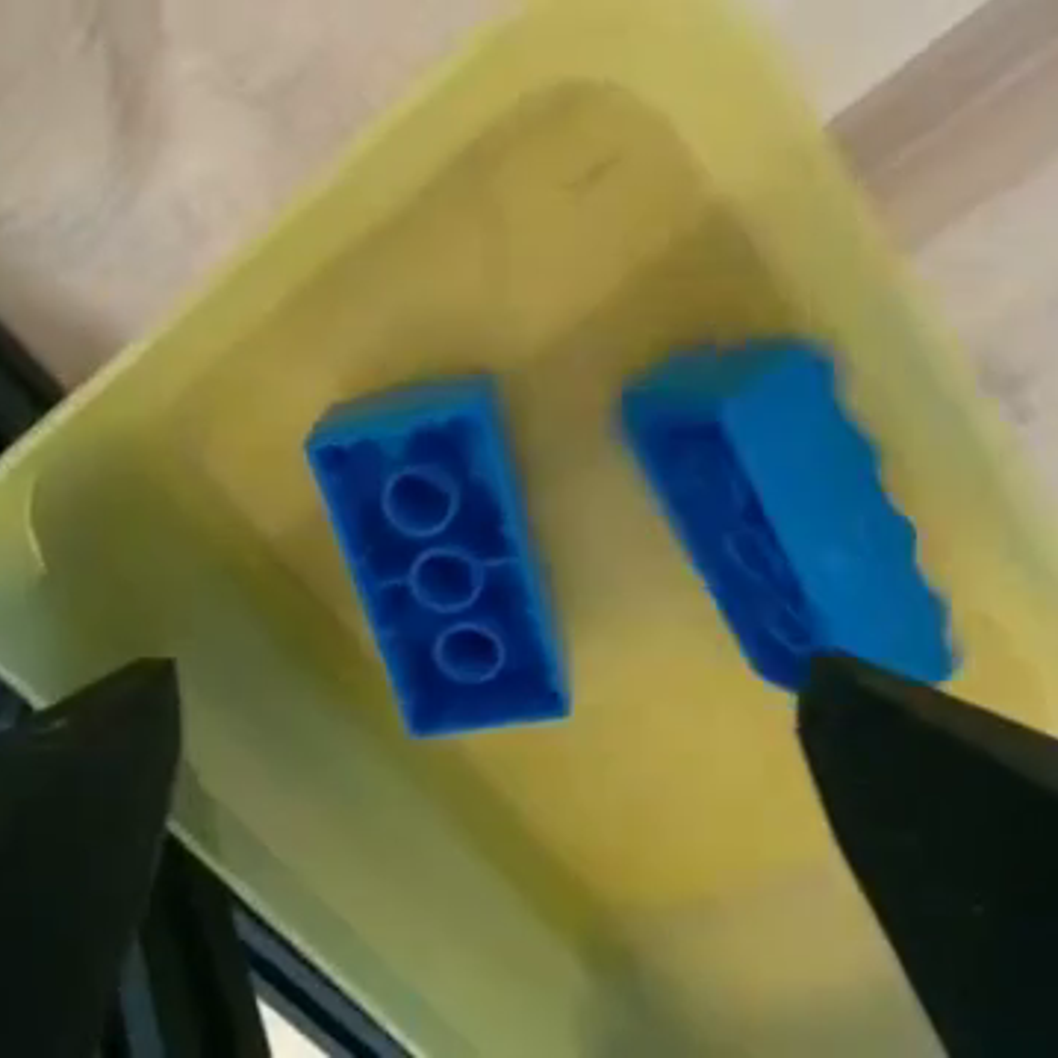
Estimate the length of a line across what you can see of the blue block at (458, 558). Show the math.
Actual size ≈ 3.1 cm
Endpoints: (357, 587), (527, 540)
Apparent size = √((527 − 357)² + (587 − 540)²) = 176 px
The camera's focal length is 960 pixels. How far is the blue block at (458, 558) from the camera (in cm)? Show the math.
Distance = focal length × actual size / apparent size = 960 × 3.1 / 176 = 16.9 cm
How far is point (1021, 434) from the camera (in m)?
0.175
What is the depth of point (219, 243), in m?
0.178
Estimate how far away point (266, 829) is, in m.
0.174
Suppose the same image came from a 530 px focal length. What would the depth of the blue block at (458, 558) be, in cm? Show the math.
Distance = focal length × actual size / apparent size = 530 × 3.1 / 176 = 9.3 cm
